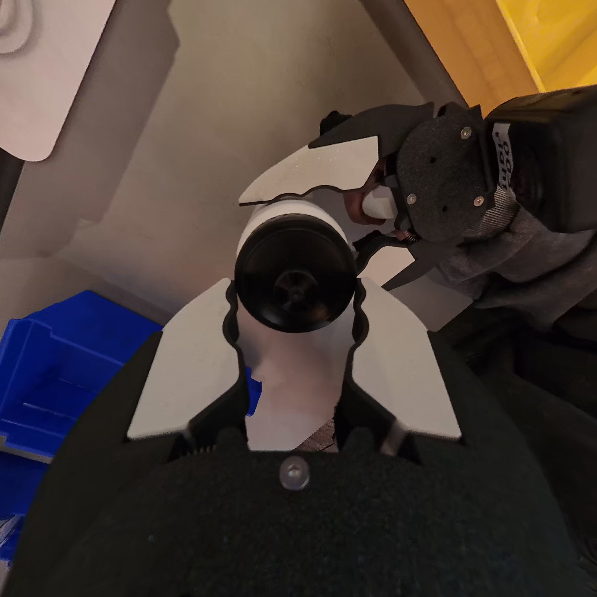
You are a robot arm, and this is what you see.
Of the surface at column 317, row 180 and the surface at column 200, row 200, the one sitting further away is the surface at column 200, row 200.
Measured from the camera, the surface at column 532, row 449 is 35.6cm away.
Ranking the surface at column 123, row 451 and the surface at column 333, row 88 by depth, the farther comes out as the surface at column 333, row 88.
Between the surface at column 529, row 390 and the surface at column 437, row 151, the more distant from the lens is the surface at column 529, row 390.
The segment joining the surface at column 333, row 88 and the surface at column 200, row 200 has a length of 19.1cm.
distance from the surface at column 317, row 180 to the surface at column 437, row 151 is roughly 7.1cm
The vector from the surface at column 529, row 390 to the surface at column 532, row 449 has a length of 8.3cm.
